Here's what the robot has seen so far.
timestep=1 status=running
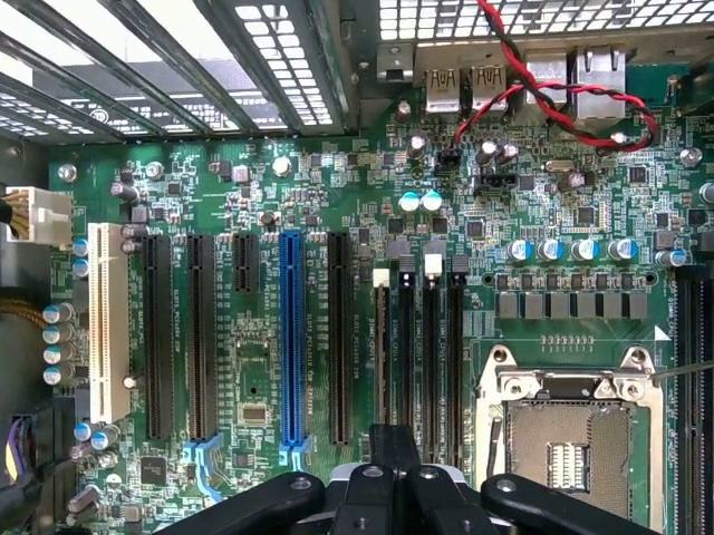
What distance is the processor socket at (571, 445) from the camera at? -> 18.5 centimeters
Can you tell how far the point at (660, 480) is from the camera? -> 18.2 centimeters
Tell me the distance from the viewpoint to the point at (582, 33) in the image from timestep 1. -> 14.8 centimeters
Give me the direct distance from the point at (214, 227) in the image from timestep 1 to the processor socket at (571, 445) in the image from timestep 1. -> 18.2 centimeters
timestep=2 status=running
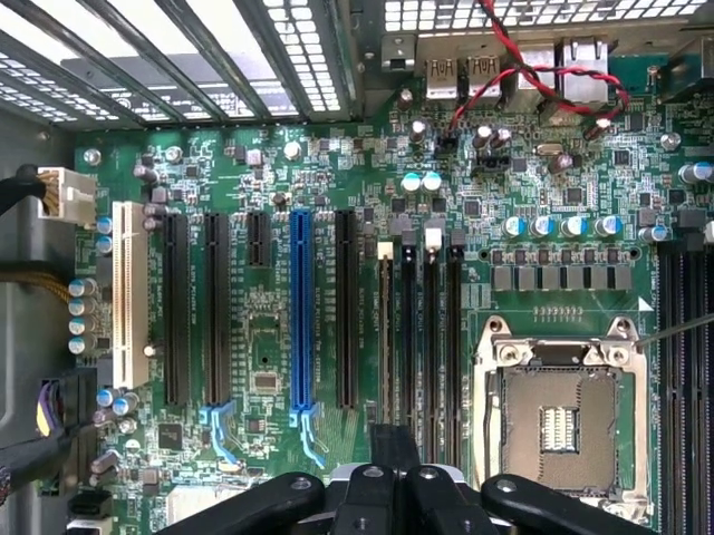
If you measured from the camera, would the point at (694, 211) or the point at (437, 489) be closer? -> The point at (437, 489)
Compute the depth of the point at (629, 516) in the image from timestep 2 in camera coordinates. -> 19.2 centimeters
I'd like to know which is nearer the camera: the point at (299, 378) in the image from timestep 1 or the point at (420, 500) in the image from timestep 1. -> The point at (420, 500) in the image from timestep 1
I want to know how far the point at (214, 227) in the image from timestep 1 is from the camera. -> 19.7 centimeters
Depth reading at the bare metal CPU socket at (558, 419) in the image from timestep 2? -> 19.8 centimeters
